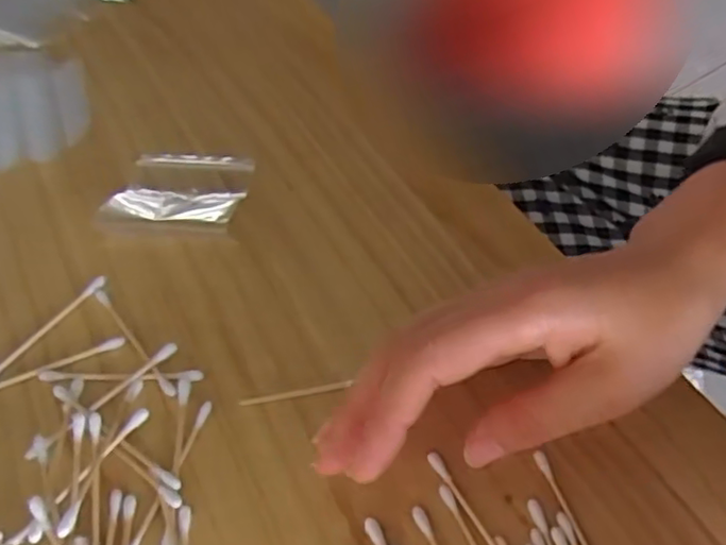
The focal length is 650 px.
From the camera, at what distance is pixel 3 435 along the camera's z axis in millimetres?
269

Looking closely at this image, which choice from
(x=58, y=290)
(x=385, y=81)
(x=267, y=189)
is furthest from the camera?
(x=385, y=81)

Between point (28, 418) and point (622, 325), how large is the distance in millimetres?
240

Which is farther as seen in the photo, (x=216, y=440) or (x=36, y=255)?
(x=36, y=255)

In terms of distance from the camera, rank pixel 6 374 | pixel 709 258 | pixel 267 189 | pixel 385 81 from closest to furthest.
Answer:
1. pixel 709 258
2. pixel 6 374
3. pixel 267 189
4. pixel 385 81

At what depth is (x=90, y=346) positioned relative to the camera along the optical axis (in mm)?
292

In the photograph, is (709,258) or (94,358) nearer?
(709,258)

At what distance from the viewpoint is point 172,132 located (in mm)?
376

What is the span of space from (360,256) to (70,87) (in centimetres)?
21.8

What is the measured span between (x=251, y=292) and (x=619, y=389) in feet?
0.555

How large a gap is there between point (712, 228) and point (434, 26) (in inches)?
43.18

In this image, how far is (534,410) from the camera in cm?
23.1

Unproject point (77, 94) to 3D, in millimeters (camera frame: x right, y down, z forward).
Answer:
(-173, -108, 392)

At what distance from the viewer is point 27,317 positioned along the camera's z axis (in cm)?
30.4

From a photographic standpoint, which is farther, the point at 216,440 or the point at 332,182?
the point at 332,182

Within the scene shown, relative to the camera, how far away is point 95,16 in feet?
1.497

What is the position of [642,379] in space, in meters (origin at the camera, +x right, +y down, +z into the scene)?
(0.095, 0.036, 0.220)

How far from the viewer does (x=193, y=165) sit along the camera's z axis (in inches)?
14.18

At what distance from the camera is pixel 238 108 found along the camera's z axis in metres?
0.389

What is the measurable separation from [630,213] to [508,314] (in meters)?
0.190

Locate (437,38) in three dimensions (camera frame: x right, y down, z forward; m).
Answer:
(0.146, -0.460, 1.279)

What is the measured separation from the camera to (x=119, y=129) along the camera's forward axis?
0.380 meters

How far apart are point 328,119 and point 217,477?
0.712 ft
